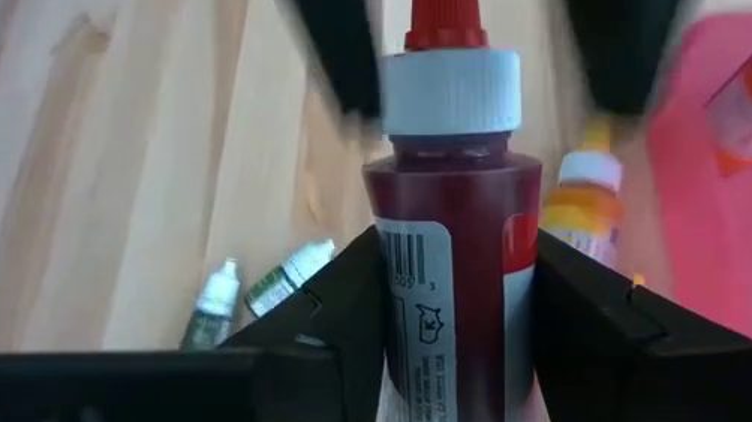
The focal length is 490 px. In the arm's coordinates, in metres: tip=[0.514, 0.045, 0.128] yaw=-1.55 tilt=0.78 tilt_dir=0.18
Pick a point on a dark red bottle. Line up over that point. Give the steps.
Dark red bottle: at (448, 238)
Spot straight below the gripper: (463, 252)
Offset right in the image ≈ -0.001 m
Offset up in the image ≈ -0.006 m, ignoring height (the point only appears above the landing spot because of the viewpoint)
Image right, in the arm's axes = (cos(yaw), sin(yaw)) = (cos(-1.55), sin(-1.55)) = (0.021, -1.000)
Image up, in the arm's axes = (-sin(yaw), cos(yaw)) = (1.000, 0.021)
Move = offset right * image right + offset up * image up = -0.001 * (0.021, -1.000) + (-0.006) * (1.000, 0.021) = (-0.006, 0.001) m
New position = tip + move = (0.514, 0.045) + (-0.006, 0.001) = (0.508, 0.046) m
Length of the move = sqrt((-0.006)^2 + 0.001^2) = 0.006 m
Lined up to begin with (within 0.02 m)? 0.006 < 0.02, so yes
